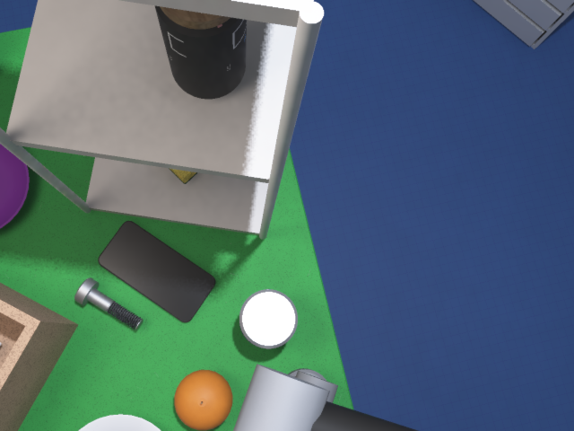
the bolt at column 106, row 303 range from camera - 84.6cm
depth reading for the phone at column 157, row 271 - 88.0cm
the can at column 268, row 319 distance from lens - 77.8cm
